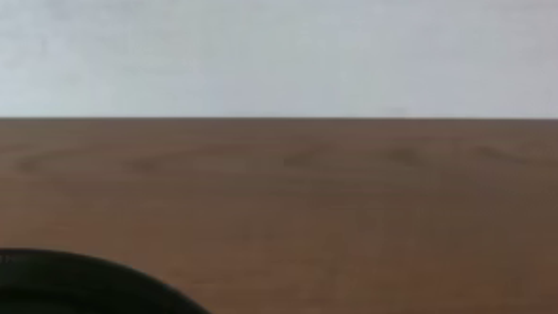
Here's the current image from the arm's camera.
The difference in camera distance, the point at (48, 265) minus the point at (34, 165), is -6.2 inches.
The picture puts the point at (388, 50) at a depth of 22.9 inches.
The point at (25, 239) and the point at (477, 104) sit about 16.8 inches from each other.
